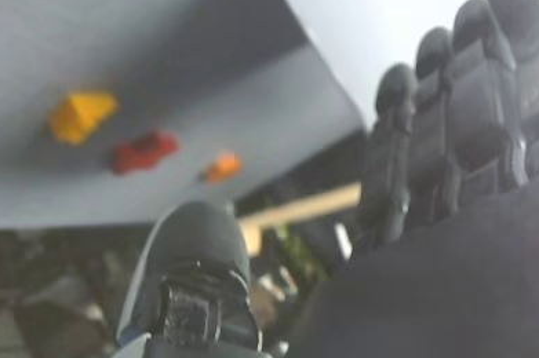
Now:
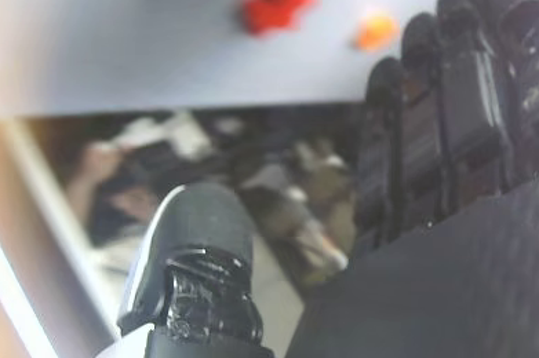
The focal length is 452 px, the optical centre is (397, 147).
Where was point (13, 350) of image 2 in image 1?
out of view
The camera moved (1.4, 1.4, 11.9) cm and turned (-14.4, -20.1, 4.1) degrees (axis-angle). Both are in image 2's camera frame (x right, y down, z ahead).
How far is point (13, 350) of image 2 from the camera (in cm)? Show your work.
Match in image 1: out of view, so can't triangulate
Depth by eye ≈ 42.1 cm
